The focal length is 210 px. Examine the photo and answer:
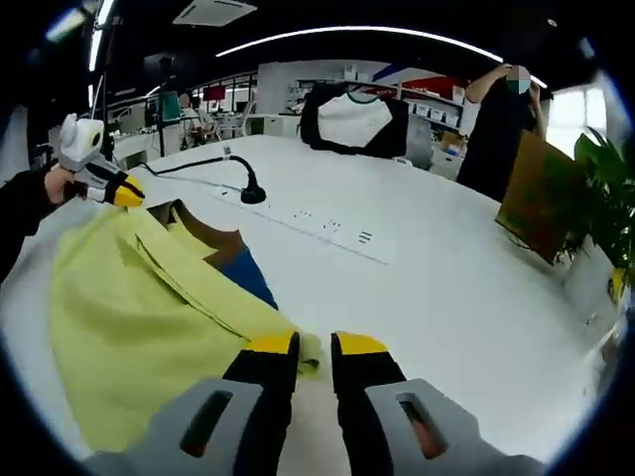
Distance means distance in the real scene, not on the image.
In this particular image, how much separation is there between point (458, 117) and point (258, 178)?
469.8 centimetres

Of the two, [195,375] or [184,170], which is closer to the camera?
[195,375]

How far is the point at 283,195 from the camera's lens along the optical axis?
318mm

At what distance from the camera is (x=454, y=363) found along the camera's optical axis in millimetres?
112

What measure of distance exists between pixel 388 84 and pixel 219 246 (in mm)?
5231

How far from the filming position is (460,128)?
308.2 centimetres

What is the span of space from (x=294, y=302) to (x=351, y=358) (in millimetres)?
85

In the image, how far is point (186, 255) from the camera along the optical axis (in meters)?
0.156

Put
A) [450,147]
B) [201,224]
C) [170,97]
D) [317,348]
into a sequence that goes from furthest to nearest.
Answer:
[450,147] > [170,97] > [201,224] > [317,348]

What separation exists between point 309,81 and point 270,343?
589.7cm

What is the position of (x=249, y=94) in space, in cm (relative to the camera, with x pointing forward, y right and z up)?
(508.4, -200.7, 434.9)

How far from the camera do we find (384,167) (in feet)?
1.919

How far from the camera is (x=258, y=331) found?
12.5 cm

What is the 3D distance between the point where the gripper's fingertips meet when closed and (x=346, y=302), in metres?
0.037

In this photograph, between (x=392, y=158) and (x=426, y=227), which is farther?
(x=392, y=158)

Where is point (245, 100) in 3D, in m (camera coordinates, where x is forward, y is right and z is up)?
(5.215, -2.156, 4.223)

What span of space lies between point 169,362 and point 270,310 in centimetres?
8.0

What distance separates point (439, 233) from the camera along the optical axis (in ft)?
0.907

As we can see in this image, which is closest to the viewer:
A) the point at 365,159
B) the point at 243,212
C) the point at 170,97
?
the point at 243,212

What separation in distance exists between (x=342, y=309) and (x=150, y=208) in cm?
28.2

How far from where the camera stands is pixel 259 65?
4.563 metres

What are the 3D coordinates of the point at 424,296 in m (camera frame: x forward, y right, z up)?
(0.172, 0.102, -0.055)

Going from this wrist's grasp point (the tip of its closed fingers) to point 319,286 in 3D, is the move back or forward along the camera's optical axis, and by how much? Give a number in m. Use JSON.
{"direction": "forward", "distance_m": 0.047}

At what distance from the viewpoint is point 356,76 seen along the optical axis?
377.1cm

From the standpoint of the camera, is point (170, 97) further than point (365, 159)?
Yes

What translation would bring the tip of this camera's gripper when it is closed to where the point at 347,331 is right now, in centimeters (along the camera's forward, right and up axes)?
(1.1, 1.2, -1.3)

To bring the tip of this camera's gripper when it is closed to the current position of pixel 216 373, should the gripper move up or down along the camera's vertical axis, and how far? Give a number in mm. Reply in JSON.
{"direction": "down", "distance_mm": 26}
